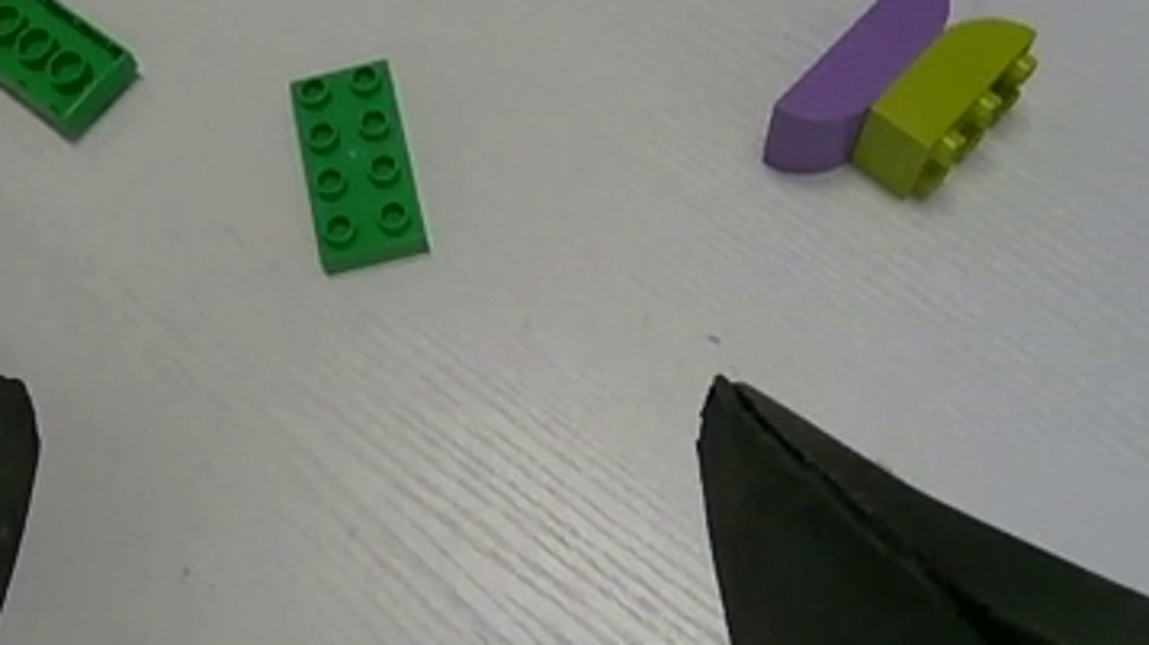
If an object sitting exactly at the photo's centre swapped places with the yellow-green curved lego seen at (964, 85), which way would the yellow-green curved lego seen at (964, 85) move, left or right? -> left
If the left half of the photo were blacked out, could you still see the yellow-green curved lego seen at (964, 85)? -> yes
